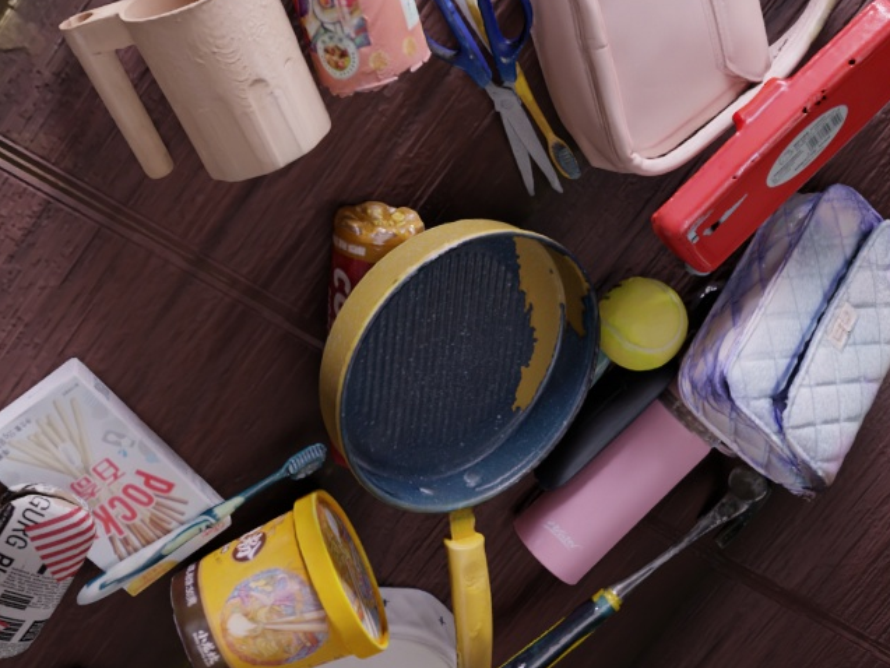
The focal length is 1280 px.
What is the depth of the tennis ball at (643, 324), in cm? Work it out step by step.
Edge pixels: (639, 276), (639, 372)
Physical span across the line of sight ≈ 6.7 cm
Span in the image = 372 - 276 = 96 px
Distance = focal length × physical span / span in the image = 1280 × 6.7 / 96 = 89.3 cm
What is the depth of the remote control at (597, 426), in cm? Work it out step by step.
Edge pixels: (542, 488), (673, 361)
Physical span across the line of sight ≈ 13.2 cm
Span in the image = √((673 - 542)² + (488 - 361)²) = 182 px
Distance = focal length × physical span / span in the image = 1280 × 13.2 / 182 = 92.8 cm
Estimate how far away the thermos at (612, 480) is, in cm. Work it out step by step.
Edge pixels: (536, 560), (688, 411)
Physical span across the line of sight ≈ 15.7 cm
Span in the image = √((688 - 536)² + (560 - 411)²) = 213 px
Distance = focal length × physical span / span in the image = 1280 × 15.7 / 213 = 94.3 cm
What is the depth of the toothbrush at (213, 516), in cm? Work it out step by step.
Edge pixels: (78, 601), (328, 449)
Physical span across the line of sight ≈ 19.4 cm
Span in the image = √((328 - 78)² + (601 - 449)²) = 293 px
Distance = focal length × physical span / span in the image = 1280 × 19.4 / 293 = 84.8 cm
